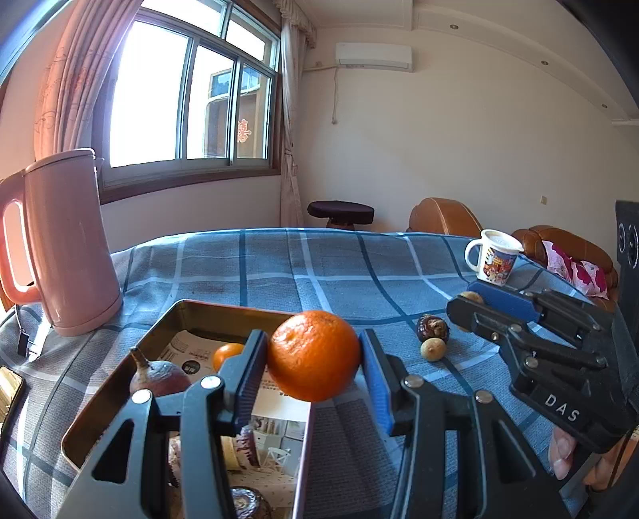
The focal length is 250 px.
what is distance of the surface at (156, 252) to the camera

Approximately 34.6 cm.

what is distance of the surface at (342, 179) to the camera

Approximately 239.2 cm.

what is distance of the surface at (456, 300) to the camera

Approximately 12.8 cm.

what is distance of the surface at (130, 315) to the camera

Approximately 25.8 cm.

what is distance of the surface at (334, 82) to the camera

Approximately 197.8 cm.

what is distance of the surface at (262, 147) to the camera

Approximately 204.9 cm.

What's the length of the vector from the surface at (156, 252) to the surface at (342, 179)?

Somewhere around 232.3 cm.

